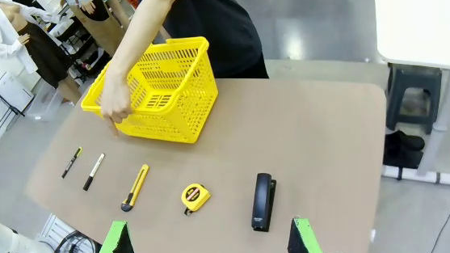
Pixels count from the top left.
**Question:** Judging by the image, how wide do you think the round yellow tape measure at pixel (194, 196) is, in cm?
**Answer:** approx. 6.2 cm

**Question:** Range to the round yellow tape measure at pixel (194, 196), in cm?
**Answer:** approx. 67.6 cm

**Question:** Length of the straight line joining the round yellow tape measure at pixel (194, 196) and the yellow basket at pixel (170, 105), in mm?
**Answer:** approx. 218 mm

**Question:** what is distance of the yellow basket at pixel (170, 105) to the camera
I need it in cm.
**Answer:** approx. 63.9 cm

